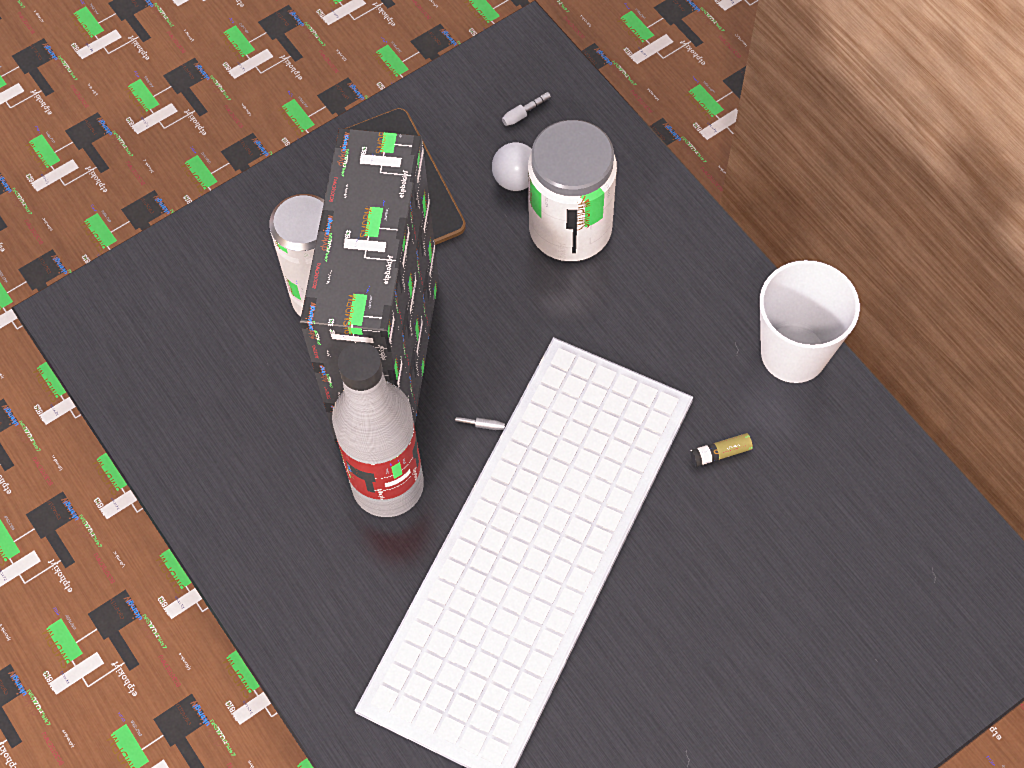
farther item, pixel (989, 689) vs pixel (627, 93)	Pixel (627, 93).
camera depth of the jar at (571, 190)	4.3 ft.
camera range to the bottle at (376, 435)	3.9 ft.
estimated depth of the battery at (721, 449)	4.4 ft.
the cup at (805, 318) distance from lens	4.5 ft.
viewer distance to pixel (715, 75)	8.0 ft.
